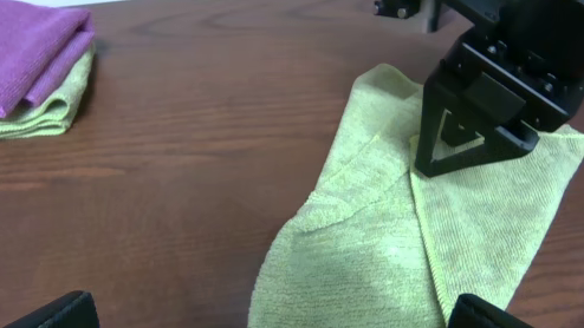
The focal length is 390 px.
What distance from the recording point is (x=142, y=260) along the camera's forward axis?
24.6 cm

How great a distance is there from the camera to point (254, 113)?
0.358m

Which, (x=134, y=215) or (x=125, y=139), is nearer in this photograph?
(x=134, y=215)

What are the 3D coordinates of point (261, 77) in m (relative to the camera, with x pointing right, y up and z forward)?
(-0.032, 0.090, 0.402)

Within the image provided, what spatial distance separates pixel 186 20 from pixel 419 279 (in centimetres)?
41.7

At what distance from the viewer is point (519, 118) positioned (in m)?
0.211

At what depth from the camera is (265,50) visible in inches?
17.37

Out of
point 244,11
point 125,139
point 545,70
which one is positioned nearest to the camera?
point 545,70

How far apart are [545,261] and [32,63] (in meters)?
0.428

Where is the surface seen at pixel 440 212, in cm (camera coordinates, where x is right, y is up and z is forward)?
(10.6, -3.5, 28.0)

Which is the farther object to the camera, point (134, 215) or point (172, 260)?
point (134, 215)

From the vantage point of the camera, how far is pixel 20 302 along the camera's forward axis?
0.730 ft

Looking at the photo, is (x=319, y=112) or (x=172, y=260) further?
(x=319, y=112)

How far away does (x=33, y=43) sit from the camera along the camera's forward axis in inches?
13.29

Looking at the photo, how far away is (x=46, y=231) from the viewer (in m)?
0.259

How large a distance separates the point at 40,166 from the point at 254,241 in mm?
193

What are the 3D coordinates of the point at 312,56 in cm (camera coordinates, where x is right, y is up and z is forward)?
(2.2, 12.0, 43.4)

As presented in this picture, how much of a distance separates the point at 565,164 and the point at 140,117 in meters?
0.363

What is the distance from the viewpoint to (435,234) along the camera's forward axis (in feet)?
0.876

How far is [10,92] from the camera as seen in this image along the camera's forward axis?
303 mm

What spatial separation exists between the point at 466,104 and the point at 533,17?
0.164 ft

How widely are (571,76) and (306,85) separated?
23.1 centimetres

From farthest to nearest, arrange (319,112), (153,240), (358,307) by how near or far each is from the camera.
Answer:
(319,112) → (153,240) → (358,307)
